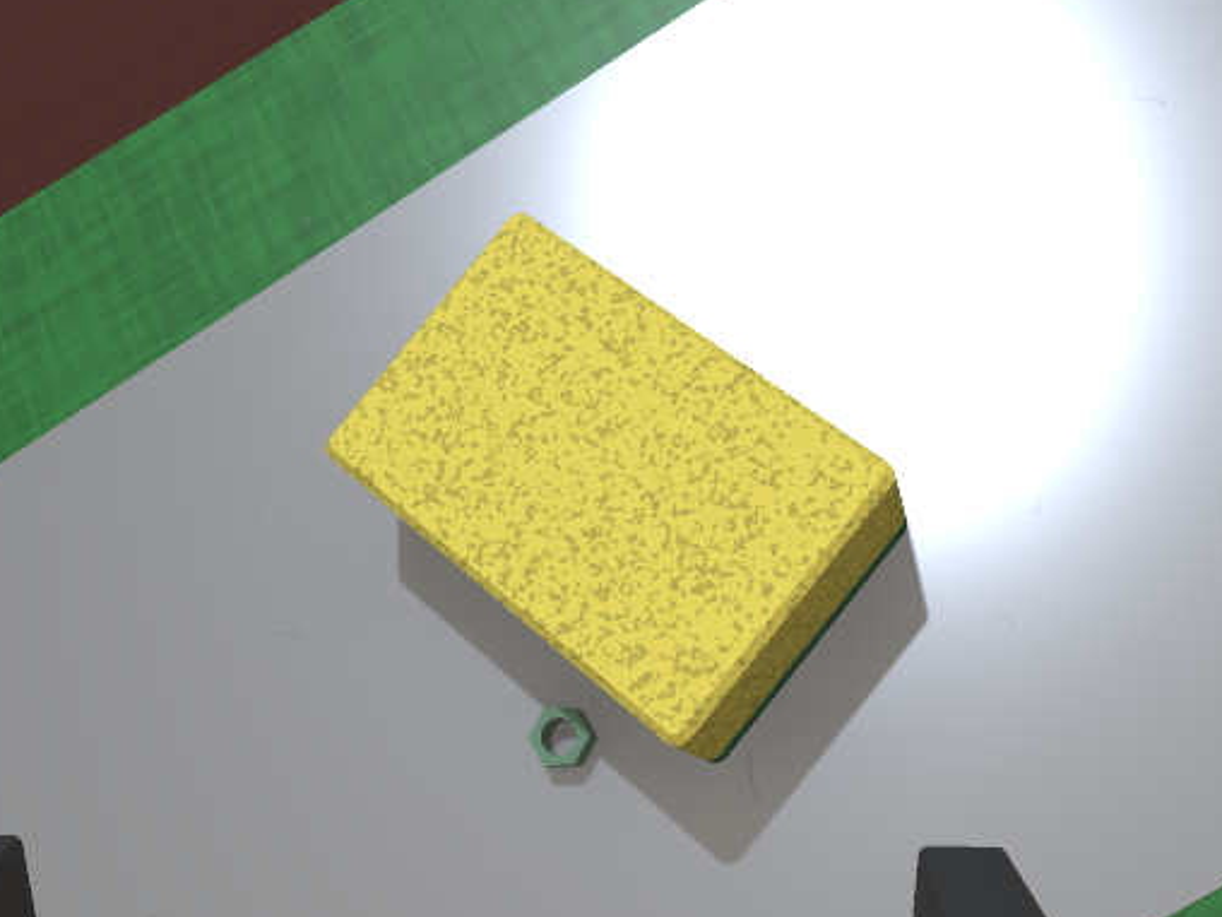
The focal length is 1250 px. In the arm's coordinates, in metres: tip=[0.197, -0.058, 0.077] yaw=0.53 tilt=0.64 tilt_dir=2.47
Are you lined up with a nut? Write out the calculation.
Nut: pixel (544, 737)
Spot straight below the gripper: (774, 897)
Offset right in the image: about -0.053 m
Offset up in the image: about 0.034 m
Image right, in the arm's axes = (cos(yaw), sin(yaw)) = (cos(0.53), sin(0.53)) = (0.863, 0.506)
Image up, in the arm's axes = (-sin(yaw), cos(yaw)) = (-0.506, 0.863)
Move = offset right * image right + offset up * image up = -0.053 * (0.863, 0.506) + 0.034 * (-0.506, 0.863) = (-0.063, 0.003) m
Goal = tip + move = (0.197, -0.058) + (-0.063, 0.003) = (0.134, -0.055) m
Distance to move = sqrt((-0.063)^2 + 0.003^2) = 0.063 m
Lined up (within 0.02 m)? 0.063 >= 0.02, so no
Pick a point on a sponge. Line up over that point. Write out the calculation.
Sponge: pixel (624, 484)
Spot straight below the gripper: (774, 897)
Offset right in the image: about -0.025 m
Offset up in the image: about 0.083 m
Image right, in the arm's axes = (cos(yaw), sin(yaw)) = (cos(0.53), sin(0.53)) = (0.863, 0.506)
Image up, in the arm's axes = (-sin(yaw), cos(yaw)) = (-0.506, 0.863)
Move = offset right * image right + offset up * image up = -0.025 * (0.863, 0.506) + 0.083 * (-0.506, 0.863) = (-0.064, 0.059) m
Goal = tip + move = (0.197, -0.058) + (-0.064, 0.059) = (0.133, 0.001) m
Distance to move = sqrt((-0.064)^2 + 0.059^2) = 0.087 m
Lined up to begin with (within 0.02 m)? 0.087 >= 0.02, so no
